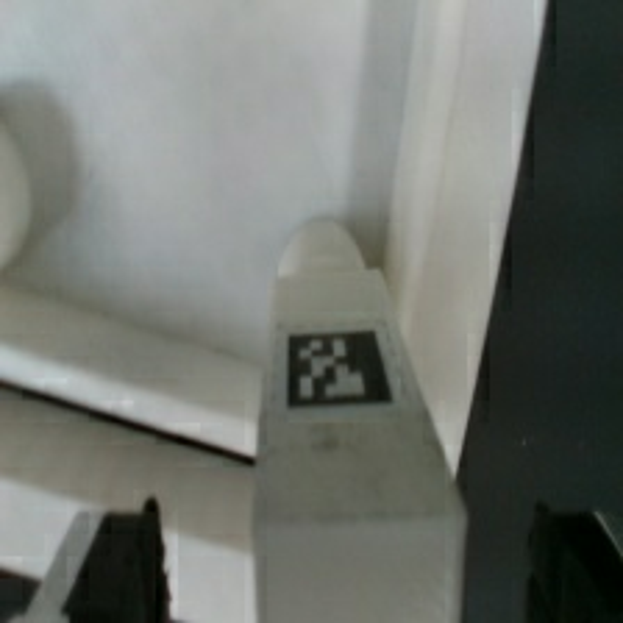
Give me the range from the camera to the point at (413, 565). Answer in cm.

7 cm.

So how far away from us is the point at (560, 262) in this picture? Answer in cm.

16 cm.

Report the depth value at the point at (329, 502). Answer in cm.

7 cm.

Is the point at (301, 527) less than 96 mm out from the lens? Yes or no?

Yes.

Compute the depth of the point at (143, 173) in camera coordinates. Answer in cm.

14 cm.

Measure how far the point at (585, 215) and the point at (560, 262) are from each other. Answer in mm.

12 mm.

